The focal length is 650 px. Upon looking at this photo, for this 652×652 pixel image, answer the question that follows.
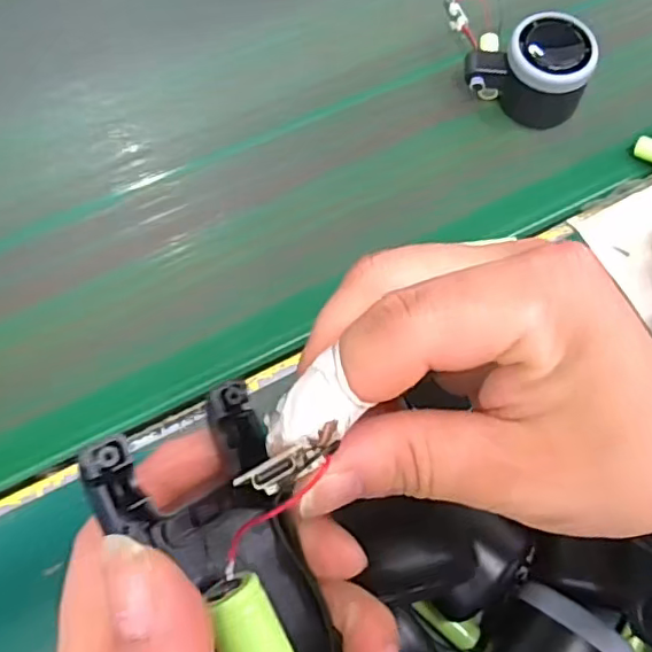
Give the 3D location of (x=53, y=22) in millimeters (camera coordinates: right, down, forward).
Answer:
(-195, -225, 505)

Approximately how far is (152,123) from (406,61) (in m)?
0.183

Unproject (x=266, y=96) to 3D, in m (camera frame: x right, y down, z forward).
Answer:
(-0.037, -0.163, 0.463)

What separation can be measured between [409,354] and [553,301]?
0.104 feet

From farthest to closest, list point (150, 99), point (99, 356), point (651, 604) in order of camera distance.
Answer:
1. point (150, 99)
2. point (99, 356)
3. point (651, 604)

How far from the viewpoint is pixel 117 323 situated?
431 millimetres

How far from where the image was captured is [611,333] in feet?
0.423

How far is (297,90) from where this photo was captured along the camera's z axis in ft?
1.520

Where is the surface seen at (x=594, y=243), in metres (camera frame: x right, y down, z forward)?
(0.174, -0.053, 0.395)

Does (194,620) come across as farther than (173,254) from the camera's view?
No

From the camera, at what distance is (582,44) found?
1.309ft

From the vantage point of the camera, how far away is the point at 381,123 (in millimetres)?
461

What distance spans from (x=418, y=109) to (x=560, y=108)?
10.0 cm

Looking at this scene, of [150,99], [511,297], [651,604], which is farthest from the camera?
[150,99]

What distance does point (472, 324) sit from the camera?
0.417 ft

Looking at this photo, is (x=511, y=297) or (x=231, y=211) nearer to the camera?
(x=511, y=297)

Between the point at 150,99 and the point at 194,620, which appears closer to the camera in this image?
the point at 194,620

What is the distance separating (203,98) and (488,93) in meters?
0.200

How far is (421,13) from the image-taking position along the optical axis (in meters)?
0.469

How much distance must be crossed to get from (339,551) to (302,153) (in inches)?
13.65

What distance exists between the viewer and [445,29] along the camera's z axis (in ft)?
1.516

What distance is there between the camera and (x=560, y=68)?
40.4cm
